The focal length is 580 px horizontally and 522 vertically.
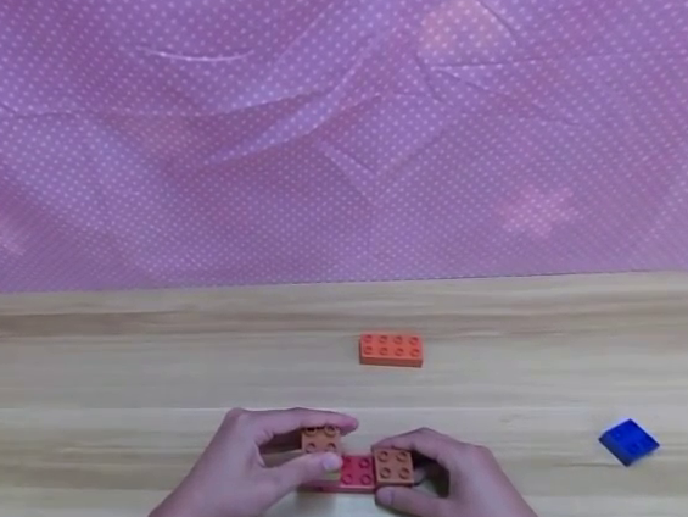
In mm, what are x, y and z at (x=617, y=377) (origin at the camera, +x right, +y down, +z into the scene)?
(273, 133, 671)

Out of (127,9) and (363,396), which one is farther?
(363,396)

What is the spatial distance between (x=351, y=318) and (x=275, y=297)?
98 mm

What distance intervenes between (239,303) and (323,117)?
0.28 m

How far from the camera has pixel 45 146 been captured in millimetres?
541

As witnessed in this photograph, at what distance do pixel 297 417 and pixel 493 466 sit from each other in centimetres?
16.7

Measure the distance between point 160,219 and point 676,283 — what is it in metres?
0.60

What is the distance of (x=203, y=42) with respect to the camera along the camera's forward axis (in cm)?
46.4

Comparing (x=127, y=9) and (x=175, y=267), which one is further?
(x=175, y=267)

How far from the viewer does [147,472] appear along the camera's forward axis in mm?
552

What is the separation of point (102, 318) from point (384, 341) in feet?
1.12

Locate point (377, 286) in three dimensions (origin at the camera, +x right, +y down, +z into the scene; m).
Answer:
(0.039, 0.038, 0.750)

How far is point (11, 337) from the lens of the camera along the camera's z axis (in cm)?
66.7

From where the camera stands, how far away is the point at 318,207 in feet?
2.14

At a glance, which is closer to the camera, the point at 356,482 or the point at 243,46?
the point at 243,46

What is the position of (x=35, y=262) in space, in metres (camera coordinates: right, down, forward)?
(-0.382, 0.006, 0.675)

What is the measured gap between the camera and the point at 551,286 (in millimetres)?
756

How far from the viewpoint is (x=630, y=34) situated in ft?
1.73

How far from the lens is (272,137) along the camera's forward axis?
562 mm

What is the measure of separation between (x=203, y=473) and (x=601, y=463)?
37.1cm

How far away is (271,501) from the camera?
1.515 ft

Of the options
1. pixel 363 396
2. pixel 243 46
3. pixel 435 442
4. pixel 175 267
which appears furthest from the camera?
pixel 175 267

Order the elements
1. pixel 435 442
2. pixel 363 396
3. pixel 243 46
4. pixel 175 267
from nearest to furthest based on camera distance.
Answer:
pixel 243 46 < pixel 435 442 < pixel 363 396 < pixel 175 267
